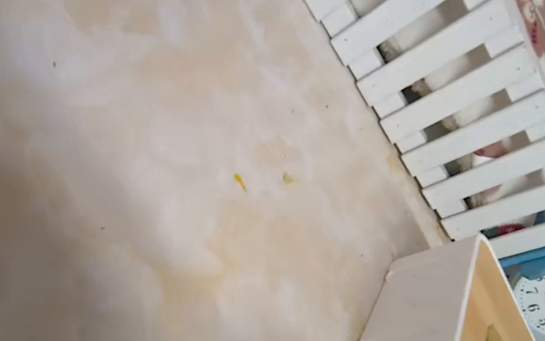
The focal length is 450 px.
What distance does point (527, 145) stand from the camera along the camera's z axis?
0.310 meters

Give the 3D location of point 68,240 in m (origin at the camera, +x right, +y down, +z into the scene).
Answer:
(-0.063, 0.021, 0.142)

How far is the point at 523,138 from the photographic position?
0.313 meters

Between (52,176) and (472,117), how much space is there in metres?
0.267

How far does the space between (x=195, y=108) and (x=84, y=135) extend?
0.056 meters

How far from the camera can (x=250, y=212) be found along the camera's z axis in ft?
0.680

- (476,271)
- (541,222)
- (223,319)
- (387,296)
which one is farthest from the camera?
(541,222)

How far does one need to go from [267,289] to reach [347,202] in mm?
95

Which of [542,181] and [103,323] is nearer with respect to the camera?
[103,323]

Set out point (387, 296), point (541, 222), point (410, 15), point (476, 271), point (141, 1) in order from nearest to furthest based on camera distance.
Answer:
point (141, 1)
point (476, 271)
point (387, 296)
point (410, 15)
point (541, 222)

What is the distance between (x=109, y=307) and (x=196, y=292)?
0.117 feet

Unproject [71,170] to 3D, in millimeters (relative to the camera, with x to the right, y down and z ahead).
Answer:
(-65, 1, 153)

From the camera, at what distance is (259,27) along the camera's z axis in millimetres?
265

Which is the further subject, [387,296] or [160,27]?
[387,296]

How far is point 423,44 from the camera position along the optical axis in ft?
0.982

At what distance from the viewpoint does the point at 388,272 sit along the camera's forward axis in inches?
10.94

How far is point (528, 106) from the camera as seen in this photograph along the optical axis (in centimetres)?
29.3

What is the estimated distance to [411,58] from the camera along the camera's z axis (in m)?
0.307

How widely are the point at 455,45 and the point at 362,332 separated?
175 millimetres

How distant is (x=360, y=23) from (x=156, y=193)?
191 mm

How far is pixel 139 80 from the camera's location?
18.8 centimetres

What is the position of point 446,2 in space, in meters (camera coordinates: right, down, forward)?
(0.105, -0.092, 0.289)

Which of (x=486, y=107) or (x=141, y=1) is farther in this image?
(x=486, y=107)
